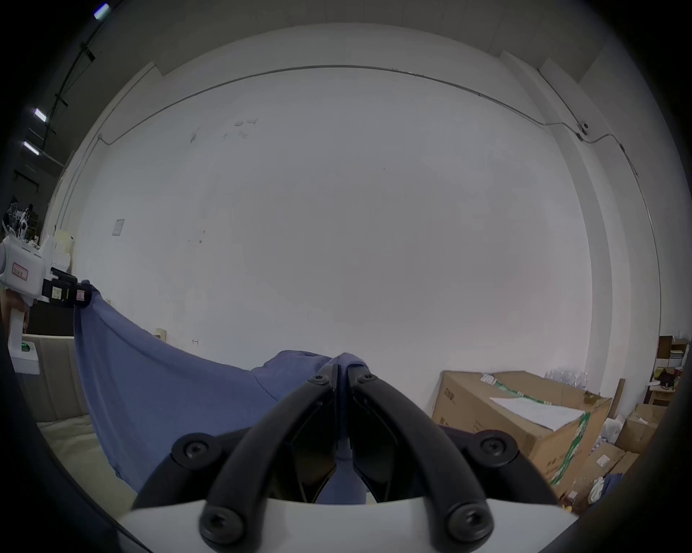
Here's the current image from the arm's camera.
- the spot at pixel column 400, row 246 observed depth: 903 millimeters
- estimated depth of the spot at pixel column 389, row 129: 1003 millimeters
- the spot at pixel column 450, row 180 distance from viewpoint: 937 millimeters
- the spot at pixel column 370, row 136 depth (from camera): 999 millimeters
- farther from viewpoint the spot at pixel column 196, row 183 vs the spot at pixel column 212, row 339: The spot at pixel column 196, row 183
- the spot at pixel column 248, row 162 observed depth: 1018 millimeters
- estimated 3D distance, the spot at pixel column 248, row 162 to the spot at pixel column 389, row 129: 867 millimeters
